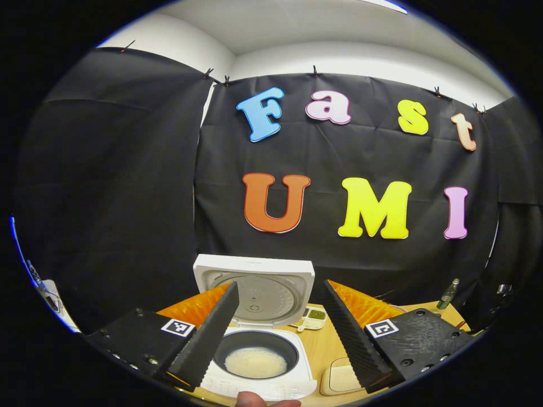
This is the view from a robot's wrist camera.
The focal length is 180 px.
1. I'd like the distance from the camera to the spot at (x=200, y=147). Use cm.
Looks like 89.0 centimeters.
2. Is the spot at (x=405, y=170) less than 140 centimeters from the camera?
yes
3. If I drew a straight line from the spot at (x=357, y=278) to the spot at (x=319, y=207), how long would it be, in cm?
Roughly 41.8 centimeters in a straight line.
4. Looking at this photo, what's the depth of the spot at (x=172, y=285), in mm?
Close to 736 millimeters.
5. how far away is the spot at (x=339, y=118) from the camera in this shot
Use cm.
About 72.8 centimeters.
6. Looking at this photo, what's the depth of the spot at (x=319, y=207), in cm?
Its depth is about 78.3 centimeters.
